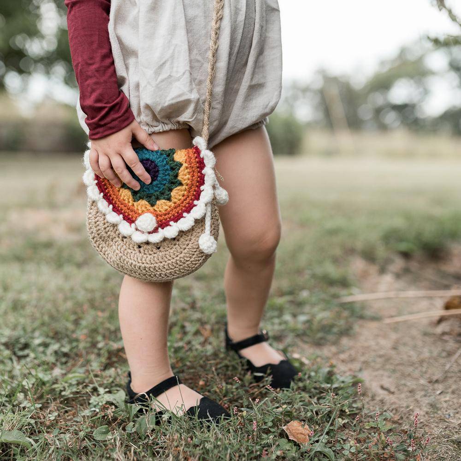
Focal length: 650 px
**Question:** What depth does the camera see the spot at pixel (176, 169) at?
**Answer:** In this image, the depth of the spot at pixel (176, 169) is roughly 83.7 cm.

**Question:** camera to the maroon sleeve cuff at (112, 126) distance pls
**Answer:** The camera depth at the maroon sleeve cuff at (112, 126) is 80.3 cm.

**Question:** In this picture, how far from the camera is the black suede shoe at (198, 410)?
**Answer:** The camera sees the black suede shoe at (198, 410) at a depth of 87.0 cm.

**Question:** The spot at pixel (222, 347) or the spot at pixel (261, 69), which one's closer?
**Answer:** The nearer to the camera, of the spot at pixel (261, 69) and the spot at pixel (222, 347), is the spot at pixel (261, 69).

